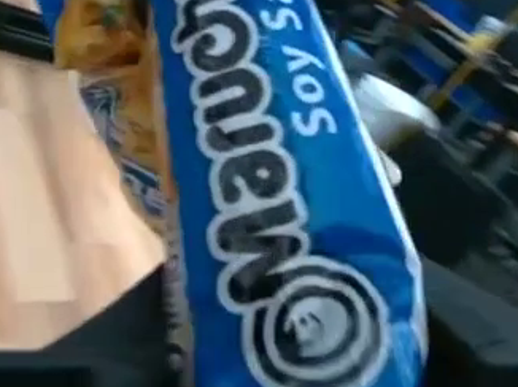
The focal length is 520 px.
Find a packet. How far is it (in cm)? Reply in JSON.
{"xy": [297, 308], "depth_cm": 5.7}
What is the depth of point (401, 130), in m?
2.58
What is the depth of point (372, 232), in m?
0.06
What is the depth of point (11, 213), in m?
0.37
